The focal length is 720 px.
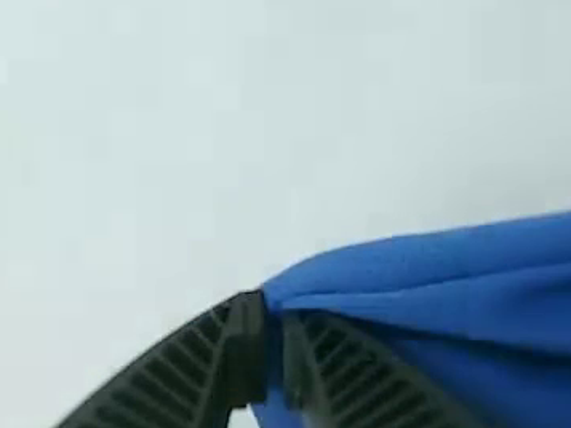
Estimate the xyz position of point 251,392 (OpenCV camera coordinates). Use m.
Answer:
(-0.006, 0.030, 0.124)

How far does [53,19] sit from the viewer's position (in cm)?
44.7

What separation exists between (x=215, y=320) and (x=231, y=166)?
0.37 metres

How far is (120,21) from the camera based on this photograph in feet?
1.48

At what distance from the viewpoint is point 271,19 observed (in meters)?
0.46

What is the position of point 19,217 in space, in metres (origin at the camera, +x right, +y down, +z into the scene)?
(-0.178, 0.002, 0.493)

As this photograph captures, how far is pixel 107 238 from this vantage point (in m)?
0.51

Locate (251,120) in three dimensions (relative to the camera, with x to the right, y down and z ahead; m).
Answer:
(-0.023, -0.063, 0.484)

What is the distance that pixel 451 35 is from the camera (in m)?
0.48

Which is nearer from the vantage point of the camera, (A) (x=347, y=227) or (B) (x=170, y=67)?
(B) (x=170, y=67)

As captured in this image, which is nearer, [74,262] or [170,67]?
[170,67]

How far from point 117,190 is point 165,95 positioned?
0.07 meters

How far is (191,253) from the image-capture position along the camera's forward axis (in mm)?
518

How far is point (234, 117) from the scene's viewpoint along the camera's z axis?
0.48 metres

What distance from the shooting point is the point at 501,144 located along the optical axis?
0.51 m

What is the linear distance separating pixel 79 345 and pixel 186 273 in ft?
0.32

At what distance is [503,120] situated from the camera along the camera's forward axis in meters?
0.50

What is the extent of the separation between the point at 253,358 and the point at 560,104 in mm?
442

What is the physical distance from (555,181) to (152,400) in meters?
0.48

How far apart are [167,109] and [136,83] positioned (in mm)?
25
